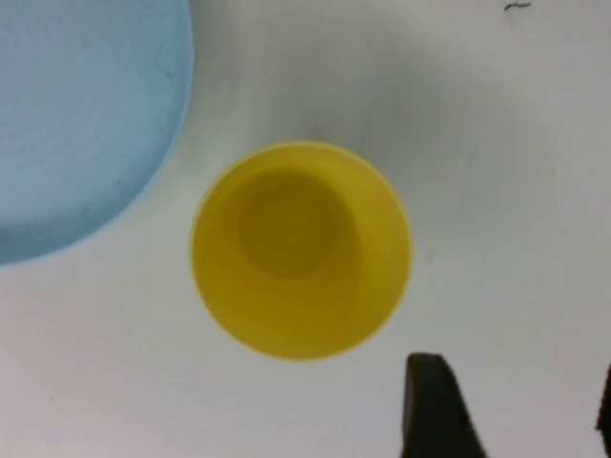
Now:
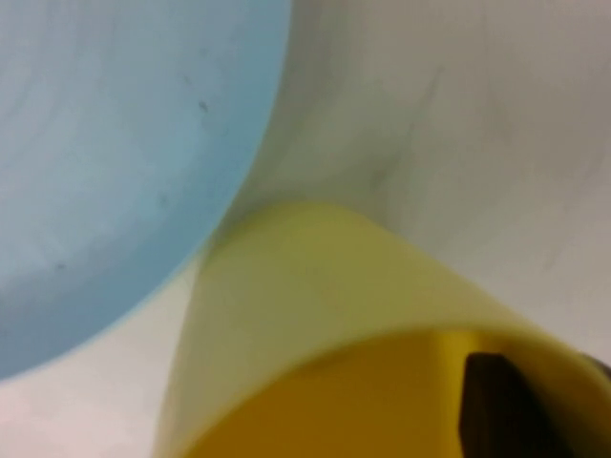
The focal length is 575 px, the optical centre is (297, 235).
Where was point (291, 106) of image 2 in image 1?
[308, 135]
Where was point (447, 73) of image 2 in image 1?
[395, 109]
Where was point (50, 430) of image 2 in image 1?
[173, 357]
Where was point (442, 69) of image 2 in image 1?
[392, 107]
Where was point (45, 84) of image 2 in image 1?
[177, 133]
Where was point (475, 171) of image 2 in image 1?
[423, 165]
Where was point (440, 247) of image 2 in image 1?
[410, 216]
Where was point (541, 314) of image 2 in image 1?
[487, 259]
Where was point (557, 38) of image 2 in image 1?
[456, 84]
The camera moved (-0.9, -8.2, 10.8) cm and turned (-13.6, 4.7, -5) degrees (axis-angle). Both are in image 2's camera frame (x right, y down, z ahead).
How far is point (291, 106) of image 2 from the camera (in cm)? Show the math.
Same point in image 1: (308, 135)
Lens distortion: small
Corrected for the turn = (308, 135) rotated by (13.6, -4.7, 5) degrees = (275, -15)
Parallax in y = -15 - 106 = -121 px
Pixels from centre = -15 - 235 = -250 px
Depth = (focal length · move down - pixels from centre · move ahead) / parallax = (575 · (-8.2) - (-250) · 10.8) / (-121) = (-4715 - (-2700)) / (-121) = -2015 / (-121) = 16.7 cm
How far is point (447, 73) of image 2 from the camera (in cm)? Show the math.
Same point in image 1: (395, 109)
Lens distortion: small
Corrected for the turn = (395, 109) rotated by (13.6, -4.7, 5) degrees = (371, -34)
Parallax in y = -34 - 73 = -107 px
Pixels from centre = -34 - 235 = -269 px
Depth = (focal length · move down - pixels from centre · move ahead) / parallax = (575 · (-8.2) - (-269) · 10.8) / (-107) = (-4715 - (-2905.2)) / (-107) = -1809.8 / (-107) = 16.9 cm
